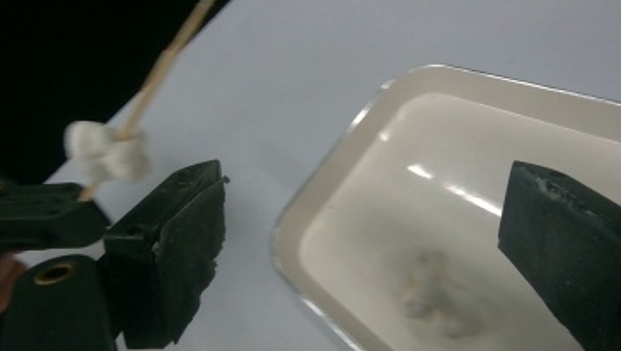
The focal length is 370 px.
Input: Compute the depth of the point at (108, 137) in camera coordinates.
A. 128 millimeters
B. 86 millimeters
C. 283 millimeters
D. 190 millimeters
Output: A. 128 millimeters
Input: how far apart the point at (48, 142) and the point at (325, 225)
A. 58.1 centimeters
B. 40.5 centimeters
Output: A. 58.1 centimeters
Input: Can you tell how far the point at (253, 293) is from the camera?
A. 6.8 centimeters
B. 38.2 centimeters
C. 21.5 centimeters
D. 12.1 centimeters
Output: C. 21.5 centimeters
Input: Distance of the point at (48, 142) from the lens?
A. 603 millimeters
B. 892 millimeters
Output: A. 603 millimeters
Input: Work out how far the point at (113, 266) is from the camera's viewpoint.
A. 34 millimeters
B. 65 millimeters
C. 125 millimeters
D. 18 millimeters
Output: B. 65 millimeters
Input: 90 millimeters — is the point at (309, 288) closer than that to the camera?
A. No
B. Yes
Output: A. No
